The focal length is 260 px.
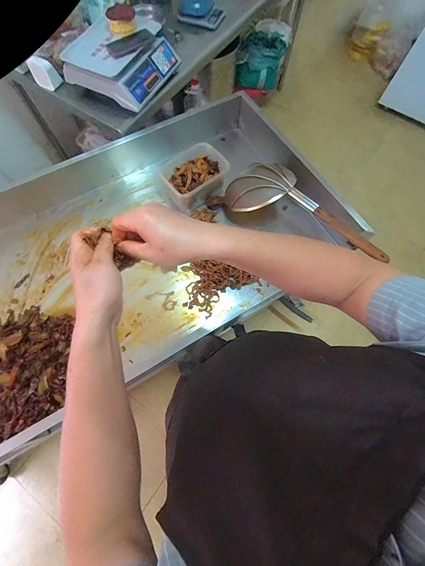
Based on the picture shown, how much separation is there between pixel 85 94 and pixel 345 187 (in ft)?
4.812

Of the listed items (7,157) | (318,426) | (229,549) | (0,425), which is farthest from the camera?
(7,157)

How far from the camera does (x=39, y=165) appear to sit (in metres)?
1.258

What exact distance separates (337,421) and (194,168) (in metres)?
0.864

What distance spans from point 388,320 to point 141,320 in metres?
0.701

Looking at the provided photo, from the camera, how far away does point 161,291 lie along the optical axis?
0.857m

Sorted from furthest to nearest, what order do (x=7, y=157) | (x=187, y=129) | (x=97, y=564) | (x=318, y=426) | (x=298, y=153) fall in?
(x=7, y=157) → (x=187, y=129) → (x=298, y=153) → (x=97, y=564) → (x=318, y=426)

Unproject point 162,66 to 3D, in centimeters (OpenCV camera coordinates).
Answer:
(-16.8, -73.4, 87.1)

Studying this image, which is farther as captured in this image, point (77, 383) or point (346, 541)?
point (77, 383)

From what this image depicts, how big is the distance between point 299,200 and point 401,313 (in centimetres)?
61.7

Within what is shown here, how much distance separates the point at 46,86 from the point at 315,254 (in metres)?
1.055

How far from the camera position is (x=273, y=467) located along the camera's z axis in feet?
0.659

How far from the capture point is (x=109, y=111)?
35.63 inches

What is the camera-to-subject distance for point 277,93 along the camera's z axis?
5.578ft

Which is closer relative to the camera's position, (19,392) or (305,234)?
(19,392)

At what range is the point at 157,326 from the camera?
82.3cm

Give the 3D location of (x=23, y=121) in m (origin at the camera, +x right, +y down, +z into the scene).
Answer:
(-0.831, -0.714, 1.132)

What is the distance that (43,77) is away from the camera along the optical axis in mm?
833

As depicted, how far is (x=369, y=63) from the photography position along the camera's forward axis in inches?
71.61

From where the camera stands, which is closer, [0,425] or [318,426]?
[318,426]

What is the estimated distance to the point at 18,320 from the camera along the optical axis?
2.512 ft

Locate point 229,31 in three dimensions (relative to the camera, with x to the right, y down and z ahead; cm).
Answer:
(7.9, -116.7, 119.1)

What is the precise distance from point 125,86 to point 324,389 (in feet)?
3.251
